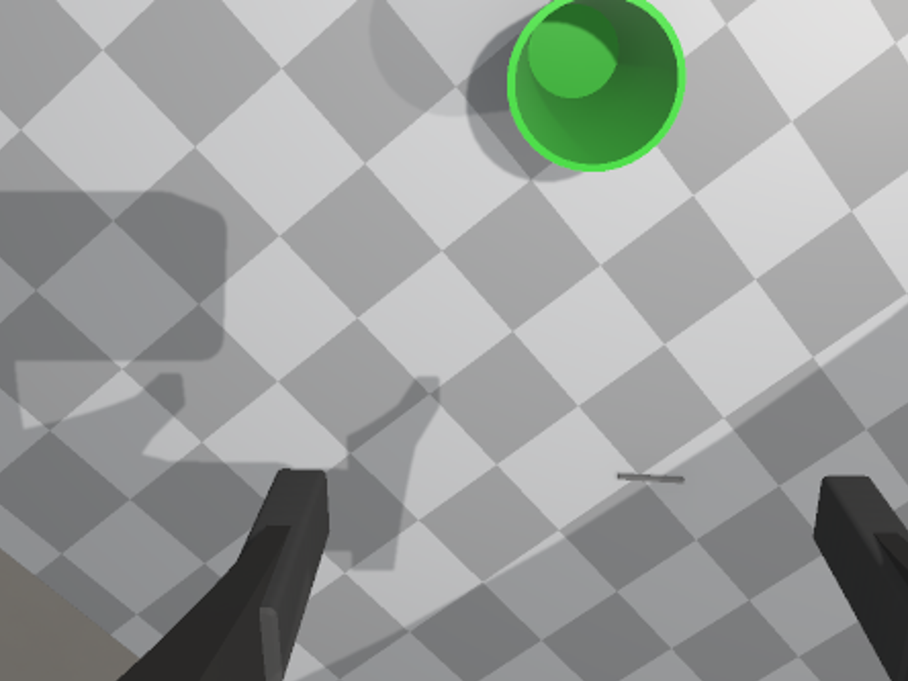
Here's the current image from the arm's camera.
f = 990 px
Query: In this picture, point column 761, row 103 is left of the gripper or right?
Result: right
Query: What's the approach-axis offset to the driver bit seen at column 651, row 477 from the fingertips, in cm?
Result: approx. 37.3 cm
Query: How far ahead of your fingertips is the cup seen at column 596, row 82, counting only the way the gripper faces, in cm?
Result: approx. 35.8 cm
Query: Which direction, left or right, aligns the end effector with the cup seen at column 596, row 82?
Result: right
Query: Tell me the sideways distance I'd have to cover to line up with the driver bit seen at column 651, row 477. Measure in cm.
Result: right: 7.3 cm
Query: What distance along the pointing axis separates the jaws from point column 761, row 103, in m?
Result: approx. 0.366 m
